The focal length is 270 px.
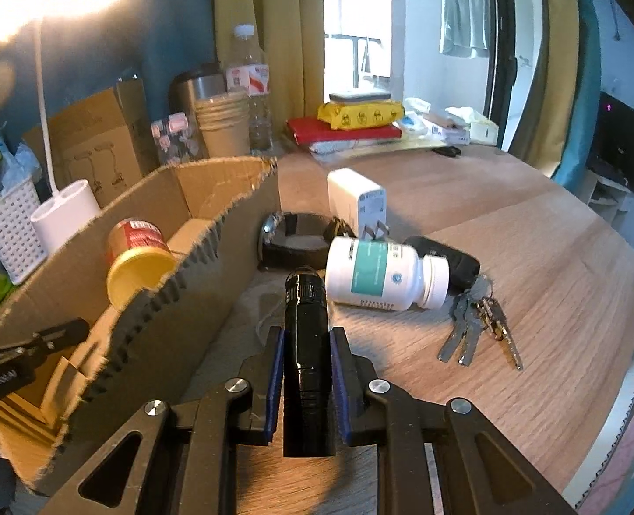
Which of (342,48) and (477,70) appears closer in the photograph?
(477,70)

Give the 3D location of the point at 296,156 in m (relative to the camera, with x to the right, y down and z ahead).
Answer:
(-0.031, -0.155, 0.396)

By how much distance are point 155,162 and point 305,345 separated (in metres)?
0.391

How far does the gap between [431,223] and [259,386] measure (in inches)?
9.22

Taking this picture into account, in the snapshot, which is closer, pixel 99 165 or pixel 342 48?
pixel 99 165

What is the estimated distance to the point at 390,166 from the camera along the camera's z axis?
363 mm

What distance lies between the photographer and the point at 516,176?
35.6cm

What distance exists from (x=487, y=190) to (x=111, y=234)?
0.427 metres

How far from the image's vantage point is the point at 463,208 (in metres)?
0.276

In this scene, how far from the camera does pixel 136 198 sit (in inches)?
7.86

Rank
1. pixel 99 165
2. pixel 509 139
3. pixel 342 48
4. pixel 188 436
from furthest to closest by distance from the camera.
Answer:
1. pixel 342 48
2. pixel 509 139
3. pixel 99 165
4. pixel 188 436

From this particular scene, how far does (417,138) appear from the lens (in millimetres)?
427

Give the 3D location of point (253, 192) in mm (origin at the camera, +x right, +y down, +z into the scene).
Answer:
(-42, -43, 172)

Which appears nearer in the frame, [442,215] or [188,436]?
[188,436]

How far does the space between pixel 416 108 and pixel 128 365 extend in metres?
0.592

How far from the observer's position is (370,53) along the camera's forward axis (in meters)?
1.759

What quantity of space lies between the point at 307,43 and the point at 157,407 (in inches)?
19.95

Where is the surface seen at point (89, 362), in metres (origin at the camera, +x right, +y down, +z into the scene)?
(-0.165, 0.076, 0.134)

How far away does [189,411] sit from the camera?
0.215 ft

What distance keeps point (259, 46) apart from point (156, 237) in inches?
13.98

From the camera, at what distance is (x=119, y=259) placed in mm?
135

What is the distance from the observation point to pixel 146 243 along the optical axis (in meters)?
0.153

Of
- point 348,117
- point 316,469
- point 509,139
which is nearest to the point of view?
point 316,469
